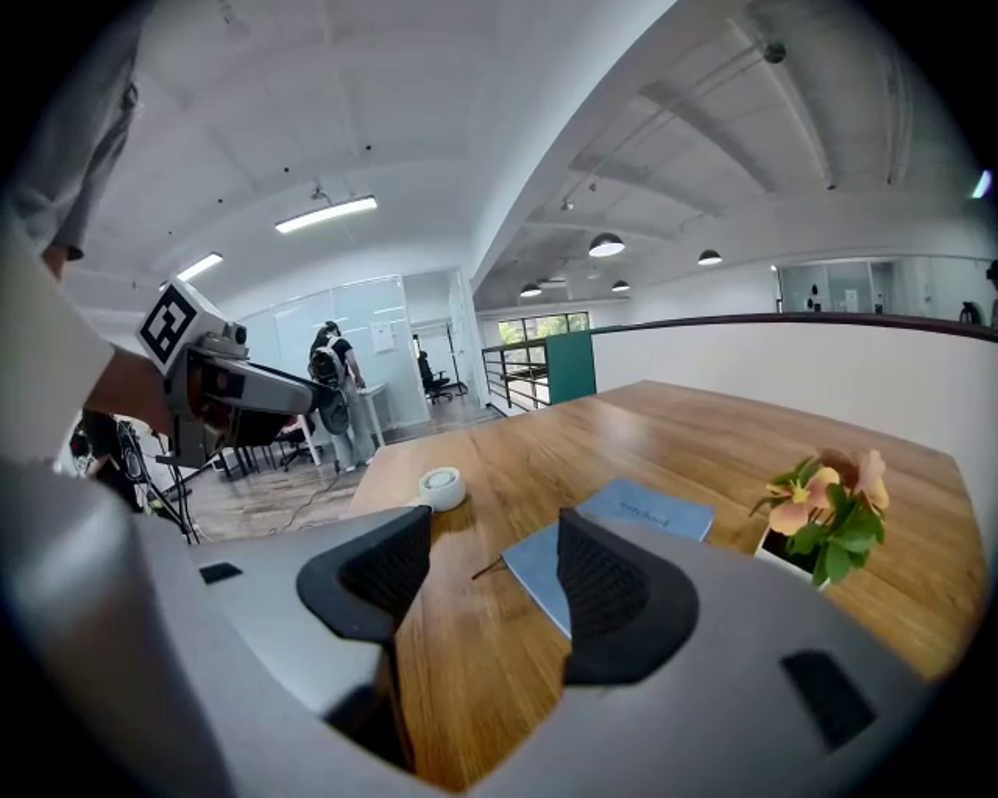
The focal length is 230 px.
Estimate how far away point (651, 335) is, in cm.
81.4
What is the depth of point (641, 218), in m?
4.187
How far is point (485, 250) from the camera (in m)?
2.644
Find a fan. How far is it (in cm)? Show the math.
Location: (440, 487)
Edges: (418, 490), (465, 490)
Apparent size = 465 - 418 = 47 px
Actual size ~ 7.2 cm
Depth = focal length * actual size / apparent size = 230 * 7.2 / 47 = 35.2 cm
